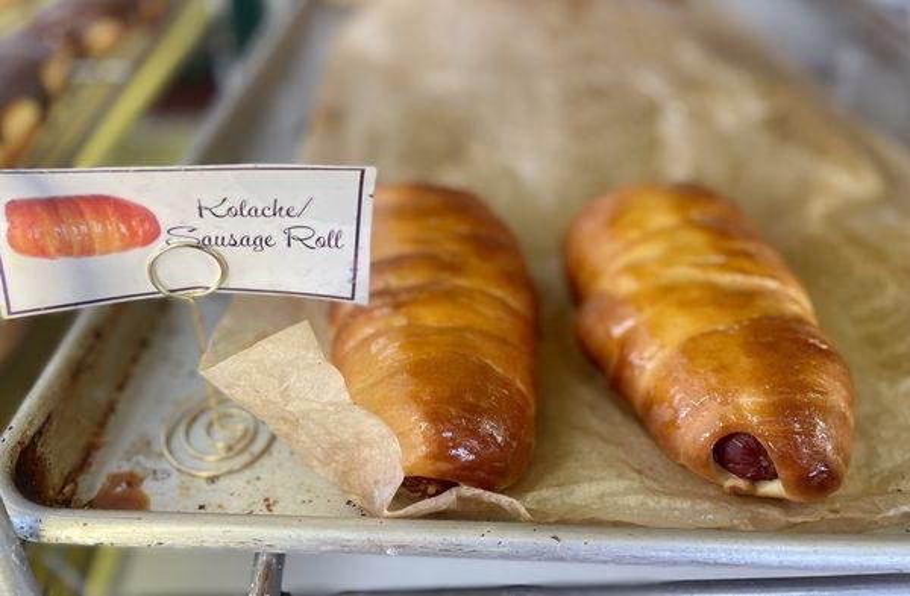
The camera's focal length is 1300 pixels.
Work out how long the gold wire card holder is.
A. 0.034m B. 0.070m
B
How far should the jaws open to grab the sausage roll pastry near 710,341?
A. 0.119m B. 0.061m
B
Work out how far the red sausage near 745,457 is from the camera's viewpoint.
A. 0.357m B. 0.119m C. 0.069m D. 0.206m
A
